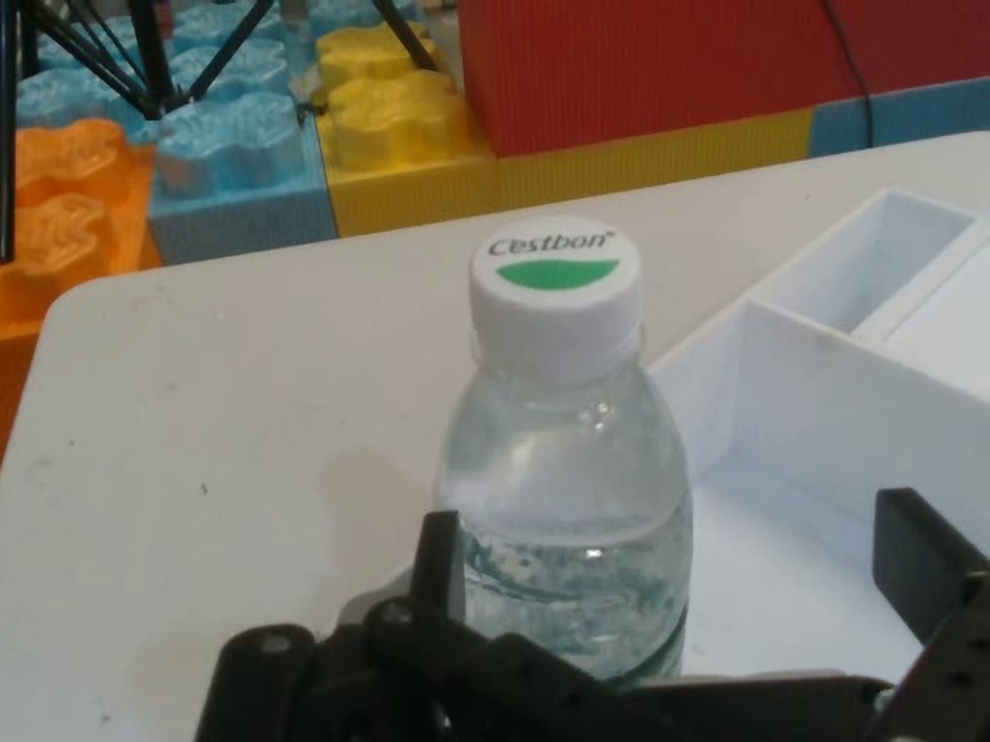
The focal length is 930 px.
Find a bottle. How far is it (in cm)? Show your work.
Location: (563, 495)
Edges: (443, 452), (682, 452)
Apparent size = 682 - 443 = 239 px
True size ~ 5.0 cm
Depth = focal length * true size / apparent size = 930 * 5.0 / 239 = 19.5 cm
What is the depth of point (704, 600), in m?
0.33
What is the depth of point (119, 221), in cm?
74.2
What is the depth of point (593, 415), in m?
0.17
